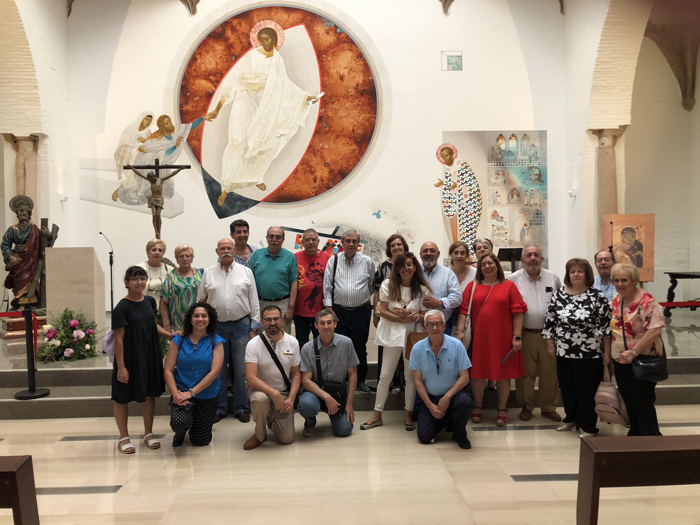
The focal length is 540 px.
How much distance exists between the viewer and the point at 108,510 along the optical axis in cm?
338

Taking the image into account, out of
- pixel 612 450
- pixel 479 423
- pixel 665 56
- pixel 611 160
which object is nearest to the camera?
pixel 612 450

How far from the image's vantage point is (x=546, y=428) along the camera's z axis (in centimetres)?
477

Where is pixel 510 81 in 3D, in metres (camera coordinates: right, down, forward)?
(3.00, -3.39, 10.13)

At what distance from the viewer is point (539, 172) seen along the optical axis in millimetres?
10172

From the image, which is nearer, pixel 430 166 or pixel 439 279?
pixel 439 279

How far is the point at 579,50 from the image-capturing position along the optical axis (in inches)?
384

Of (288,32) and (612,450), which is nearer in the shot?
(612,450)

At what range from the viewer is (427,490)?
11.7 feet

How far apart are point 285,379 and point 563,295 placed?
2.44 metres

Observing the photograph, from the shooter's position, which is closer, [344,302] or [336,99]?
[344,302]

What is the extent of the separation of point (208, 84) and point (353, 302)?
669 cm

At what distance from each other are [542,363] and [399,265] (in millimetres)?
1633

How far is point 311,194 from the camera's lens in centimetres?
1017

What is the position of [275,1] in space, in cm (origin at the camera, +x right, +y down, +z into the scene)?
(-139, -487, 1008)

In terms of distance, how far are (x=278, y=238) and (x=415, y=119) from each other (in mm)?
5790

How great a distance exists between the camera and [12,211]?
28.8ft

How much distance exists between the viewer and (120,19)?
10.1 metres

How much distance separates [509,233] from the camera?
10.1 metres

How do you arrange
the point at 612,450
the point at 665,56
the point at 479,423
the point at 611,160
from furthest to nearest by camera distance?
1. the point at 665,56
2. the point at 611,160
3. the point at 479,423
4. the point at 612,450

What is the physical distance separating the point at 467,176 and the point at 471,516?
304 inches

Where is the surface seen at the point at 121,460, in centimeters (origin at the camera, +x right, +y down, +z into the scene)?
(-178, 154, 422)

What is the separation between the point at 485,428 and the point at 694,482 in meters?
2.95
